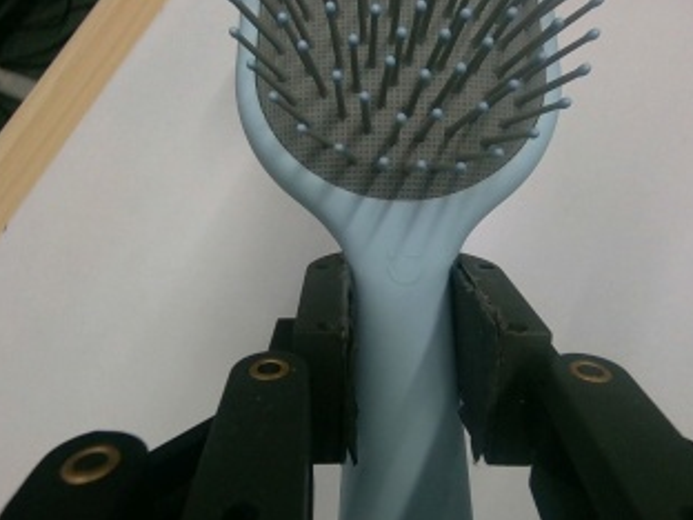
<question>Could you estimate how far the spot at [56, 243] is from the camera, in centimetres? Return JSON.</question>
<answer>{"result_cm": 32.2}</answer>
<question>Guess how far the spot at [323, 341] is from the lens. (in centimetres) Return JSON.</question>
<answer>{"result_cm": 7.6}</answer>
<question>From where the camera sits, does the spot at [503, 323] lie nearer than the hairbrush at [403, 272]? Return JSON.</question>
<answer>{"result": true}</answer>
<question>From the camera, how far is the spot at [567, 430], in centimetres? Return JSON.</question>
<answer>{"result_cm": 6.2}</answer>
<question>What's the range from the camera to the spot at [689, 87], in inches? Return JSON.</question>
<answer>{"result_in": 10.1}</answer>
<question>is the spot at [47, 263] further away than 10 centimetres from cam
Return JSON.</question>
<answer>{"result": true}</answer>
